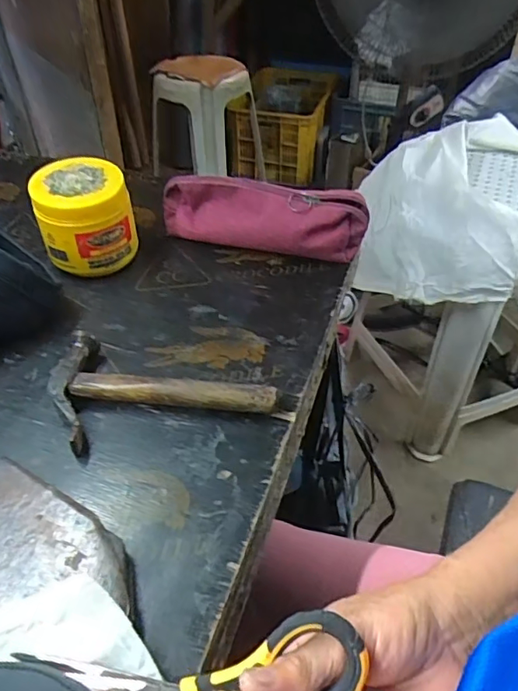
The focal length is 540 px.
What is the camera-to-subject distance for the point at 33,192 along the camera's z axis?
52.6 cm

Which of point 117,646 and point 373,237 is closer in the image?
point 117,646

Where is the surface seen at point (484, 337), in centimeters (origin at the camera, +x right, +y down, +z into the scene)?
(44.4, -1.6, 105.6)

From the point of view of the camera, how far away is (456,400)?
3.801 feet

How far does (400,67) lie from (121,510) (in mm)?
1311

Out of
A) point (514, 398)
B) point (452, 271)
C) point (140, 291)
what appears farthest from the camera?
point (514, 398)

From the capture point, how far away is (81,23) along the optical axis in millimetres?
1299

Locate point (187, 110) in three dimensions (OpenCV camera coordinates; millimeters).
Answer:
(-222, -725, 1652)

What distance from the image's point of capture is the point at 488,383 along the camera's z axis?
1462mm

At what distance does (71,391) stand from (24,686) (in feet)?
0.697

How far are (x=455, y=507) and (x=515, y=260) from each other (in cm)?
50.7

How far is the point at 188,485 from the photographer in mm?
394

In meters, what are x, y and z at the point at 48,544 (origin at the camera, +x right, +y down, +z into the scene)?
(-0.134, 0.127, 0.342)

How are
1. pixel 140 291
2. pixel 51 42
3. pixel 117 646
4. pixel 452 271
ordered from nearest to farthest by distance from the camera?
pixel 117 646
pixel 140 291
pixel 452 271
pixel 51 42

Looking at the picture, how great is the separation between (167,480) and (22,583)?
0.372 ft

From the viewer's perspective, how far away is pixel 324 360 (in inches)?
21.27

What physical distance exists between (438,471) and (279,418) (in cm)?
93.0

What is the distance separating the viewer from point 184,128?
6.129 feet

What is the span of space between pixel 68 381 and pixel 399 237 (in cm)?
76.3

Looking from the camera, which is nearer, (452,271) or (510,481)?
(452,271)

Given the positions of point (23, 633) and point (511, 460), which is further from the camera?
point (511, 460)

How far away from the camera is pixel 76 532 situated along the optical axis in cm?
34.7

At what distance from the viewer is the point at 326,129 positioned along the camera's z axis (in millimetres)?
2176
